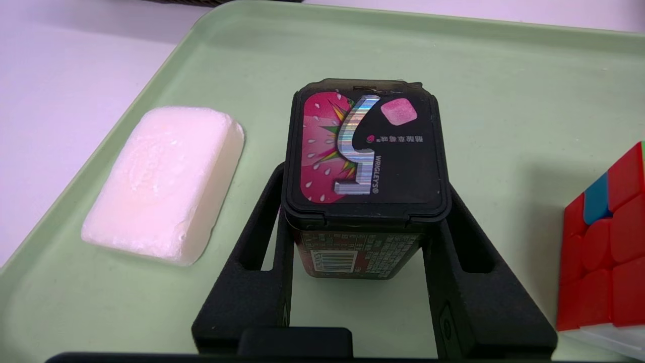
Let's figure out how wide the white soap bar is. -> 2.5 inches
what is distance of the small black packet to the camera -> 3.8 inches
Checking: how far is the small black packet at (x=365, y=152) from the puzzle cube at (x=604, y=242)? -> 3.5 inches
